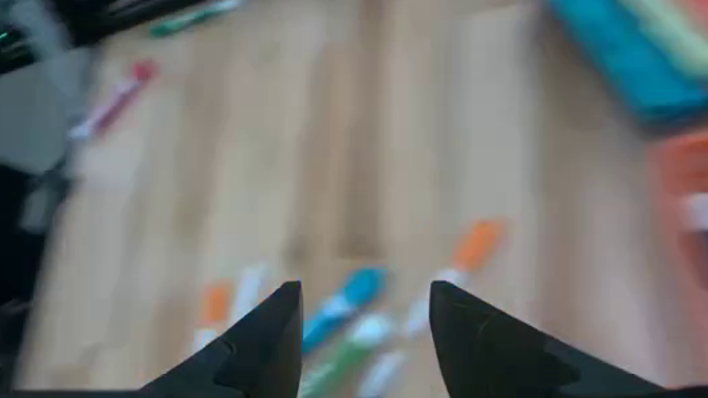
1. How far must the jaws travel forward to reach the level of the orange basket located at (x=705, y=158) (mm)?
Close to 99 mm.
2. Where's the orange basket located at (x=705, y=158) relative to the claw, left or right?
Right, I think.
